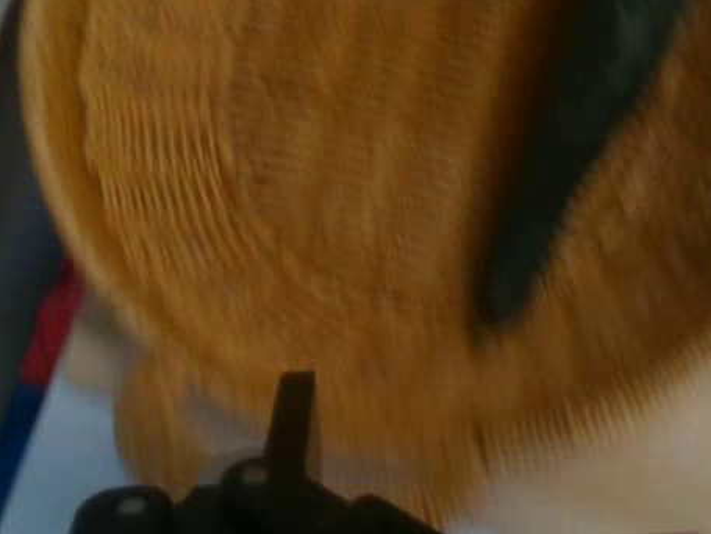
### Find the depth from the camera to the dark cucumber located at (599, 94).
31.4 centimetres

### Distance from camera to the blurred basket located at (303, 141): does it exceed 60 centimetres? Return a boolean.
False

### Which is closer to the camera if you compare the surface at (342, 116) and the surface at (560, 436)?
The surface at (560, 436)

